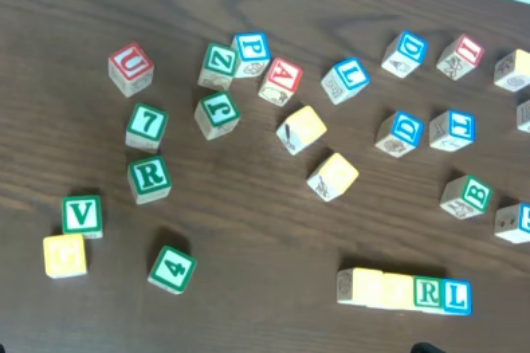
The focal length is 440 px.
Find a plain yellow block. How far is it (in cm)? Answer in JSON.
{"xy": [63, 246], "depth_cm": 34.3}
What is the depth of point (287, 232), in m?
0.414
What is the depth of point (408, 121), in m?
0.432
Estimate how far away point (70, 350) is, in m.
0.355
